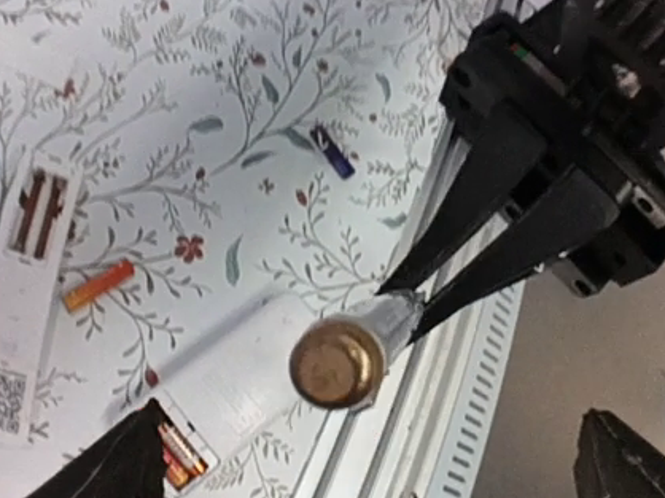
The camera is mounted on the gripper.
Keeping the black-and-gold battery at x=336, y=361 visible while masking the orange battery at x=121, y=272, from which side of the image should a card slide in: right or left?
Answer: Left.
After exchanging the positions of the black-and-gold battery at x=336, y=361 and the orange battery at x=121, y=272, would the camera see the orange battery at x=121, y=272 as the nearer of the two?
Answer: Yes.
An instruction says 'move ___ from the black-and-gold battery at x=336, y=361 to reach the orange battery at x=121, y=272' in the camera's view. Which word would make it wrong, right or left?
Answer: Right.
